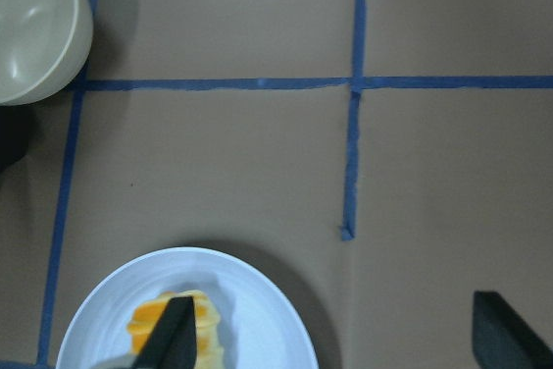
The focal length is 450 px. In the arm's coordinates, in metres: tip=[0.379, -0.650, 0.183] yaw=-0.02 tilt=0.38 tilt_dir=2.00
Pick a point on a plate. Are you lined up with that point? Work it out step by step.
Plate: pixel (263, 336)
Going straight down, the gripper lands at: (358, 277)
Offset right in the picture ≈ -0.072 m
Offset up in the picture ≈ -0.040 m
Picture right, in the arm's axes = (cos(yaw), sin(yaw)) = (cos(-0.02), sin(-0.02)) = (1.000, -0.020)
Picture up, in the arm's axes = (-sin(yaw), cos(yaw)) = (0.020, 1.000)
Move = offset right * picture right + offset up * picture up = -0.072 * (1.000, -0.020) + (-0.040) * (0.020, 1.000) = (-0.073, -0.039) m
Target = tip + move = (0.379, -0.650) + (-0.073, -0.039) = (0.306, -0.689) m
Distance to move = sqrt((-0.073)^2 + (-0.039)^2) = 0.083 m
Lined up (within 0.02 m)? 0.083 >= 0.02, so no
